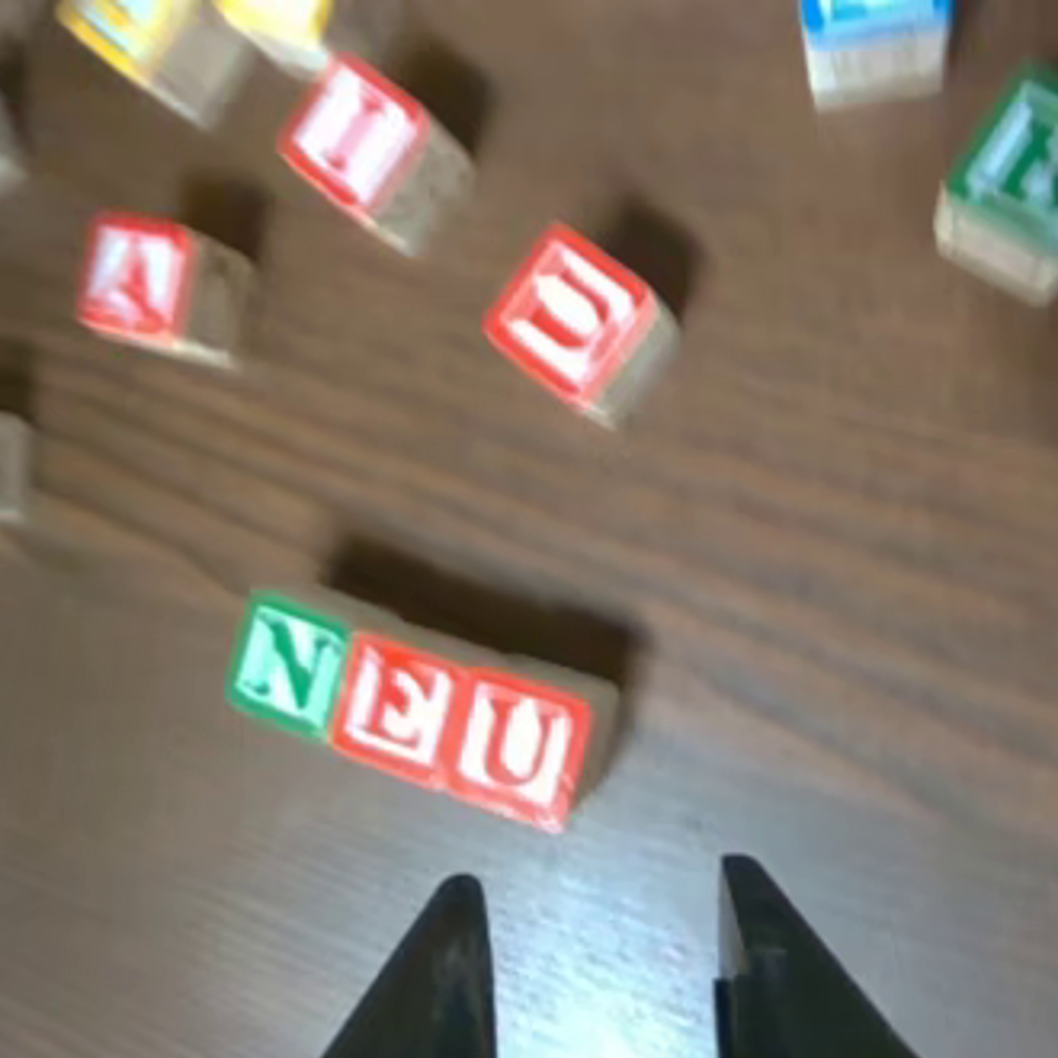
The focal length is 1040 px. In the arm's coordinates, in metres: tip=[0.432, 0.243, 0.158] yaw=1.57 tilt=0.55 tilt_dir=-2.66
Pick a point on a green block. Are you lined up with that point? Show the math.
Green block: pixel (1056, 158)
Spot straight below the gripper: (760, 754)
Error right in the image ≈ 0.062 m
Error up in the image ≈ 0.124 m
Image right, in the arm's axes = (cos(yaw), sin(yaw)) = (cos(1.57), sin(1.57)) = (0.001, 1.000)
Image up, in the arm's axes = (-sin(yaw), cos(yaw)) = (-1.000, 0.001)
Move = error right * image right + error up * image up = 0.062 * (0.001, 1.000) + 0.124 * (-1.000, 0.001) = (-0.124, 0.062) m
New position = tip + move = (0.432, 0.243) + (-0.124, 0.062) = (0.308, 0.305) m
Length of the move = sqrt((-0.124)^2 + 0.062^2) = 0.139 m
Lined up (within 0.02 m)? 0.139 >= 0.02, so no
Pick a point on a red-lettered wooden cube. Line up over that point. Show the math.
Red-lettered wooden cube: pixel (578, 322)
Spot straight below the gripper: (760, 754)
Error right in the image ≈ -0.036 m
Error up in the image ≈ 0.098 m
Image right, in the arm's axes = (cos(yaw), sin(yaw)) = (cos(1.57), sin(1.57)) = (0.001, 1.000)
Image up, in the arm's axes = (-sin(yaw), cos(yaw)) = (-1.000, 0.001)
Move = error right * image right + error up * image up = -0.036 * (0.001, 1.000) + 0.098 * (-1.000, 0.001) = (-0.098, -0.036) m
New position = tip + move = (0.432, 0.243) + (-0.098, -0.036) = (0.334, 0.207) m
Length of the move = sqrt((-0.098)^2 + (-0.036)^2) = 0.104 m
Lined up before the move (within 0.02 m)? 0.104 >= 0.02, so no
